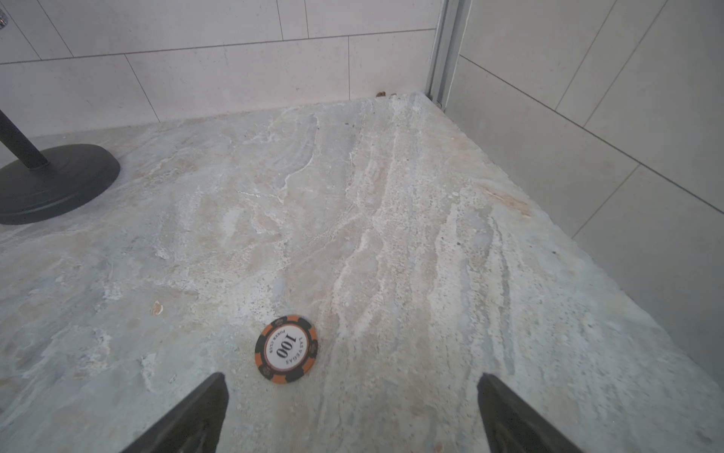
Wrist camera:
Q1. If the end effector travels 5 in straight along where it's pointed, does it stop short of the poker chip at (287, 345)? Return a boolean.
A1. False

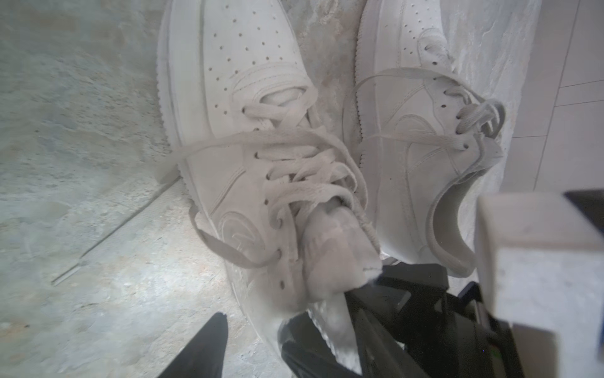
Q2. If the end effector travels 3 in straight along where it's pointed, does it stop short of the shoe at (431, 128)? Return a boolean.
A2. True

